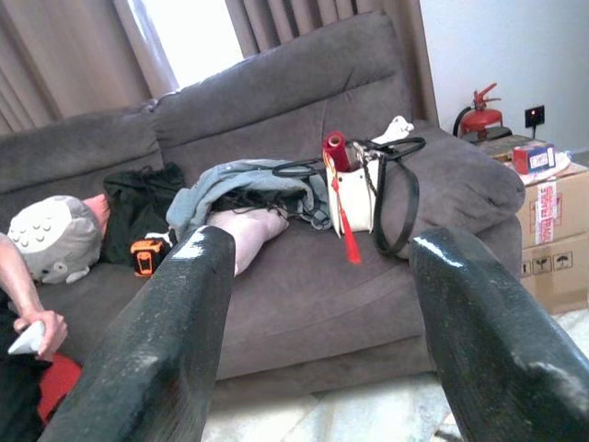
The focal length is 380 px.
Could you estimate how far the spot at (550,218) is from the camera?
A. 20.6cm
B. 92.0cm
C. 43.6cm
B.
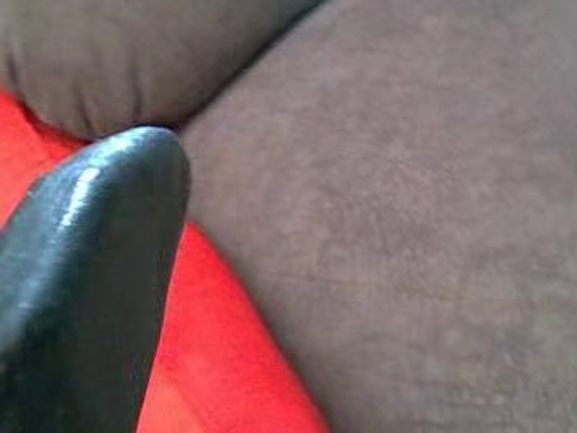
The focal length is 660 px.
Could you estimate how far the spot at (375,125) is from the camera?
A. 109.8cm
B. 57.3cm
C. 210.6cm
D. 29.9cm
D.
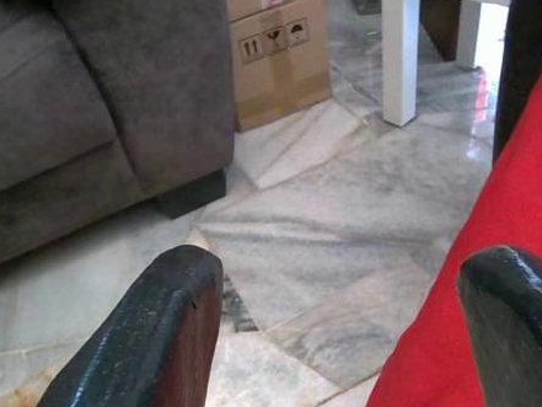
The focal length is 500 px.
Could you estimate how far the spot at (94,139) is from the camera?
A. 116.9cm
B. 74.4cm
B.
